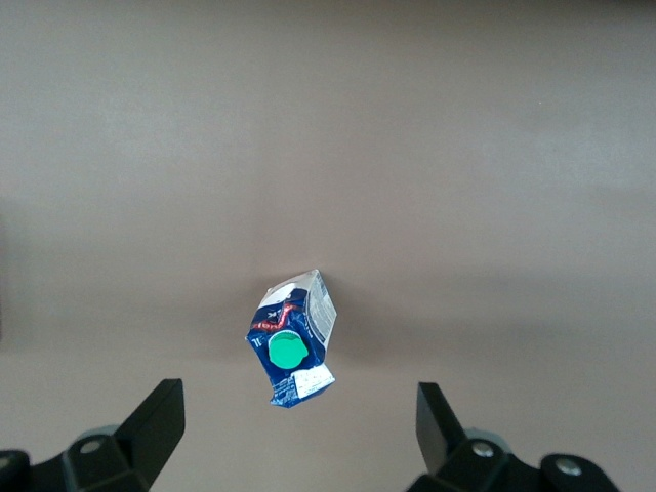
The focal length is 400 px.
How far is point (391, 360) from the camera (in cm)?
55.1
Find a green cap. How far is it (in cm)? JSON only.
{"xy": [288, 349], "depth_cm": 34.6}
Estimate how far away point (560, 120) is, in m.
0.500
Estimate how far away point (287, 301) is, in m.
0.393
